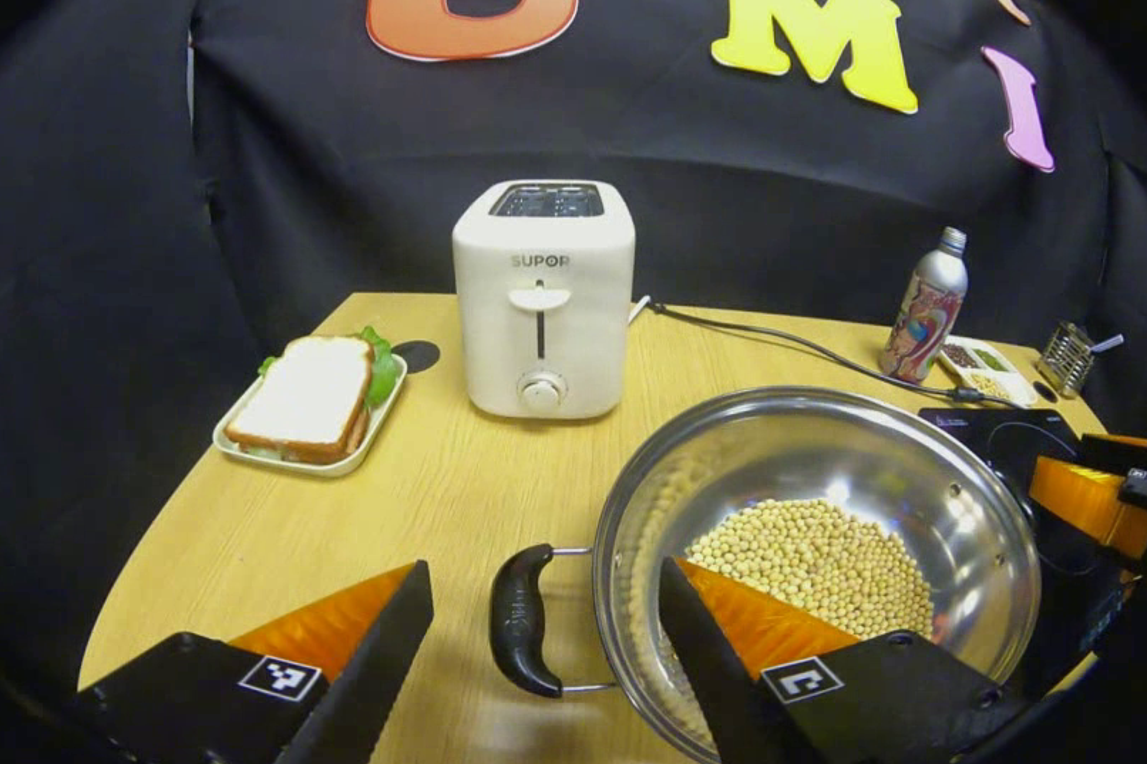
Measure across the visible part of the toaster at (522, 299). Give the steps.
Physical size ≈ 10.9 cm
Edges: (458, 299), (631, 299)
Size in the image = 631 - 458 = 173 px
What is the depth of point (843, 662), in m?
0.07
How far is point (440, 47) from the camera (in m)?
0.39
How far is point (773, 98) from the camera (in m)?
0.43
